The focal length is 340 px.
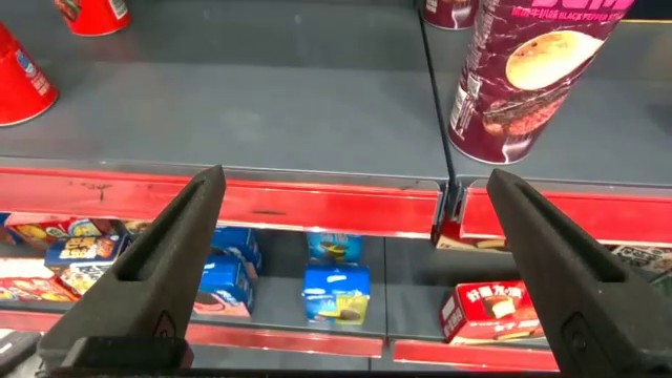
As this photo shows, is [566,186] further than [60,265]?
No

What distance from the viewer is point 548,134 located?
0.273 m

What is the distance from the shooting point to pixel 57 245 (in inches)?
19.86

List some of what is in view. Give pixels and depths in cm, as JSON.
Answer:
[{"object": "tall maroon chip tube", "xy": [525, 72], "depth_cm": 20.1}]

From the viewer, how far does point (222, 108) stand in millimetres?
295

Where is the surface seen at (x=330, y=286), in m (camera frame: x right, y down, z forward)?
(-0.004, 0.139, 0.488)

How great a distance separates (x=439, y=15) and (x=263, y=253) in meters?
0.485

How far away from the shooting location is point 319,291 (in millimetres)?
487

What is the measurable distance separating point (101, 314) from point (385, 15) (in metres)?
0.414

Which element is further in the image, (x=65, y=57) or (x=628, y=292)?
(x=65, y=57)

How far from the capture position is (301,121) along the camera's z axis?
11.16 inches

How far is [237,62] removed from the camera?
13.35 inches

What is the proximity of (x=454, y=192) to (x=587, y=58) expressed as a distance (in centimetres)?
11.3

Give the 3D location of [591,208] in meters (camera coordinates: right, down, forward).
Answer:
(0.187, 0.014, 0.244)

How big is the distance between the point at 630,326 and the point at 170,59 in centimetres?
39.0

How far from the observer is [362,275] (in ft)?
1.623

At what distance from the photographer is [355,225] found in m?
0.257

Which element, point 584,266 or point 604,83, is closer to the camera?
point 584,266
